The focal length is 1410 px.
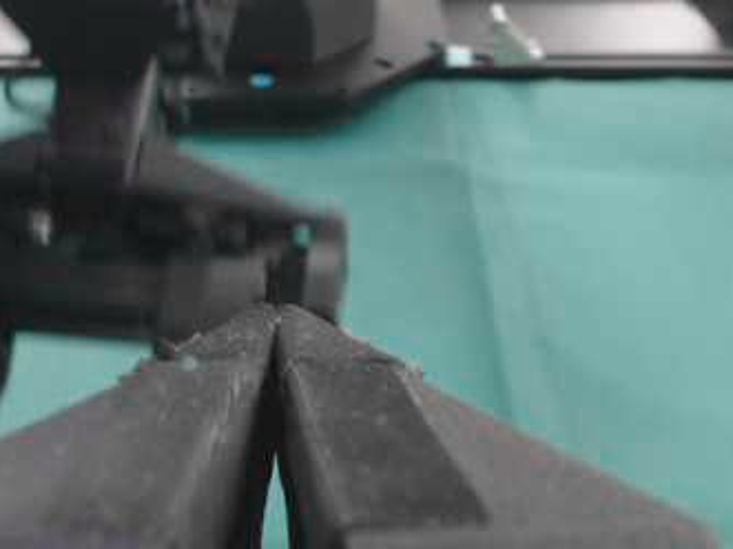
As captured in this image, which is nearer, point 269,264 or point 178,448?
point 178,448

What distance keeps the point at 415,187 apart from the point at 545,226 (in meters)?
0.06

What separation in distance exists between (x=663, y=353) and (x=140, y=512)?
19.65 inches

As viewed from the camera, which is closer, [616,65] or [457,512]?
[457,512]

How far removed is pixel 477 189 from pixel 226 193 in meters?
0.30

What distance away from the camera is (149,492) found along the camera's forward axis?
0.223ft

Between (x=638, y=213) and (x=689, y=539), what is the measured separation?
0.57m

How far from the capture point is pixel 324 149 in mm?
651

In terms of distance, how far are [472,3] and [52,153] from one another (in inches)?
19.31

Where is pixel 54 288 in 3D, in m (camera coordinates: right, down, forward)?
(-0.075, 0.003, 0.334)

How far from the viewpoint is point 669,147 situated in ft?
2.19

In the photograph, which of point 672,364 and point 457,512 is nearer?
point 457,512

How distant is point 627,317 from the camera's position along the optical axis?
0.56 metres

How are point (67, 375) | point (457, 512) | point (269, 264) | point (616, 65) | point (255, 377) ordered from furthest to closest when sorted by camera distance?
point (616, 65) → point (67, 375) → point (269, 264) → point (255, 377) → point (457, 512)

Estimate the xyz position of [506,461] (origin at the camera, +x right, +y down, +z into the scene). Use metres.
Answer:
(0.007, 0.010, 0.075)

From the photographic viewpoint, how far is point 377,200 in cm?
61.9

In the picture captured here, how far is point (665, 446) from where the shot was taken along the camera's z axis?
510 millimetres

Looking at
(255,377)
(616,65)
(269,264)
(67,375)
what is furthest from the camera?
(616,65)

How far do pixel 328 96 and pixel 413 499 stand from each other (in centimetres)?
59.7

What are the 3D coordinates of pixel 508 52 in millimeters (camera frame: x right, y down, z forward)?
(72, -113, 725)

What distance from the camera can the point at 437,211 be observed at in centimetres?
61.5

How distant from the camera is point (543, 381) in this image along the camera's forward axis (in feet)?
1.74

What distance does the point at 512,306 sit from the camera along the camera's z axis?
22.18 inches
